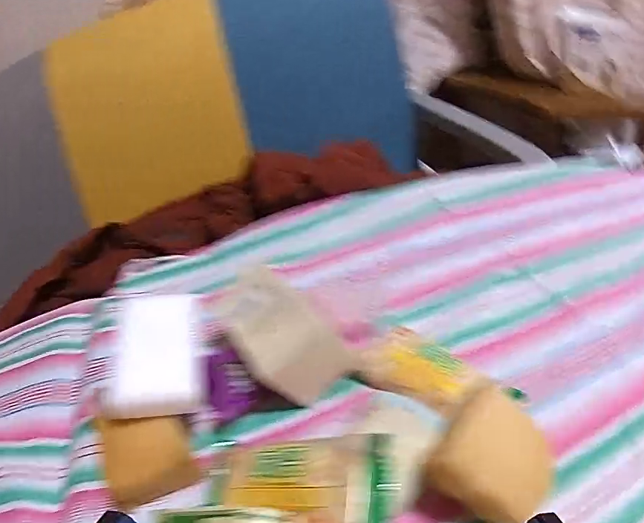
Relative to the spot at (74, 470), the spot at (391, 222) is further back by 216 millimetres.
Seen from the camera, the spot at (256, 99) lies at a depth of 916 millimetres.
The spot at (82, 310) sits 460 millimetres from the camera.
